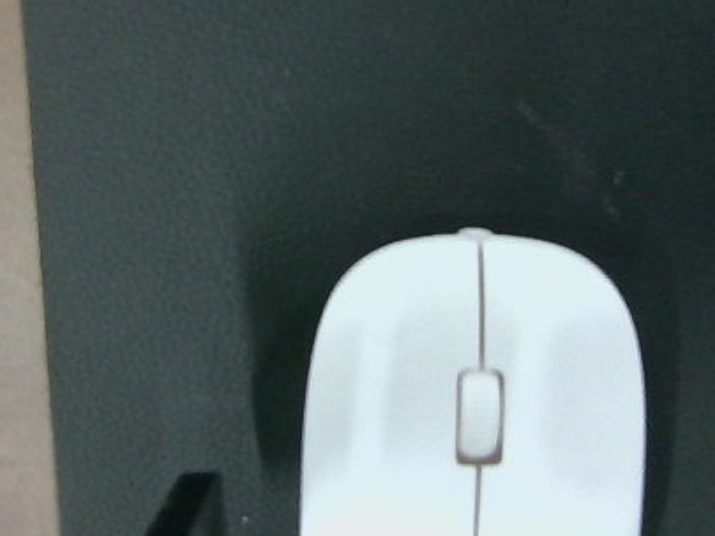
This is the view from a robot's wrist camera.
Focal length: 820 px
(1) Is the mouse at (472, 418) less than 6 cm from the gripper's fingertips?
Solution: Yep
